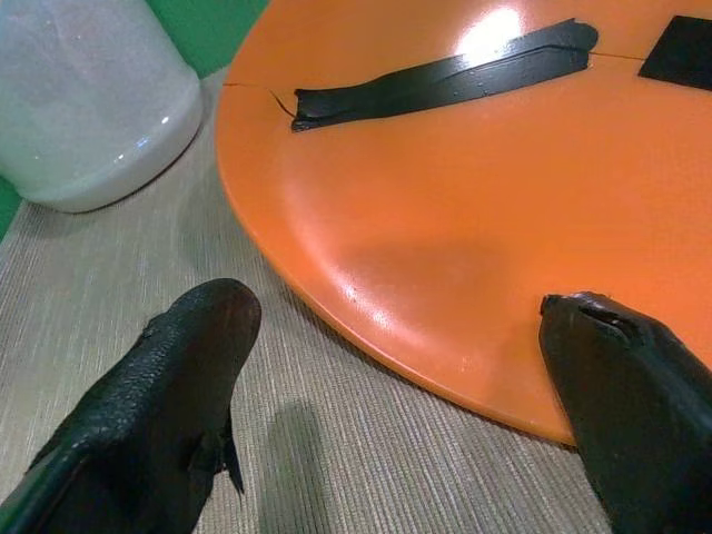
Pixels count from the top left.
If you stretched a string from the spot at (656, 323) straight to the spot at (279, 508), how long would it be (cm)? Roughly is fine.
9
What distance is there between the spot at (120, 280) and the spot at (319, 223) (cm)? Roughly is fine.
10
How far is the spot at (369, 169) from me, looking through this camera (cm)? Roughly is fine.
15
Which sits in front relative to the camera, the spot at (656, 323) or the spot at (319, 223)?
spot at (656, 323)
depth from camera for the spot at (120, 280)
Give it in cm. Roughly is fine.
19
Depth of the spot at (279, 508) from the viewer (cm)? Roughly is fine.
11
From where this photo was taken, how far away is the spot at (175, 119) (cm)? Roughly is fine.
24
